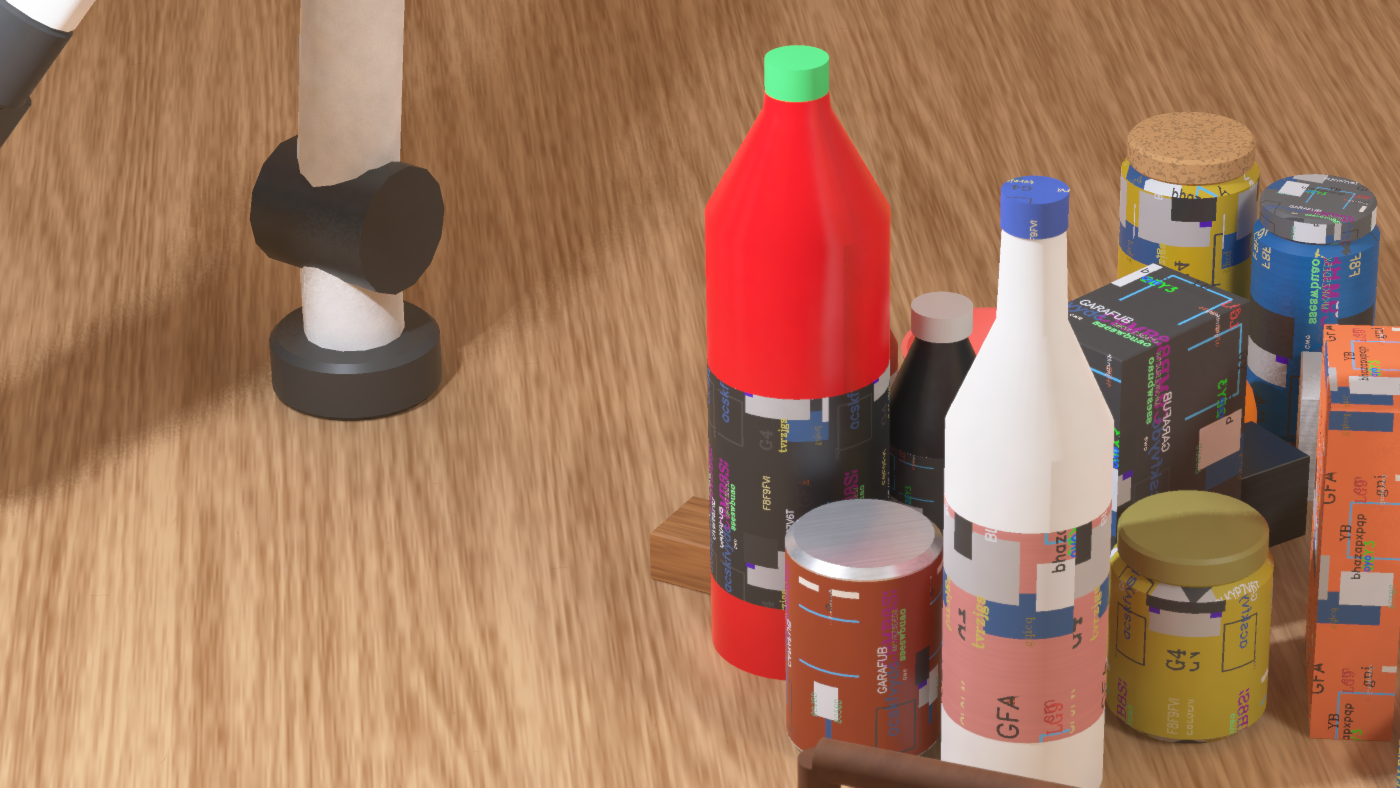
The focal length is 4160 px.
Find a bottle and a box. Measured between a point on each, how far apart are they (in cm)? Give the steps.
Bottle: pixel (1028, 522), depth: about 185.4 cm
Box: pixel (1355, 537), depth: about 192.8 cm
Offset across the image: about 15.8 cm
Depth offset = 192.8 - 185.4 = 7.4 cm
Distance = sqrt(offset across the image^2 + depth offset^2) = sqrt(15.8^2 + 7.4^2) = 17.4 cm
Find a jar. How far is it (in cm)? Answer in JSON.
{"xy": [1306, 283], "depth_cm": 219.6}
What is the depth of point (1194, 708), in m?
1.963
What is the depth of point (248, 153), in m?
2.611
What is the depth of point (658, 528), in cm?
211.6
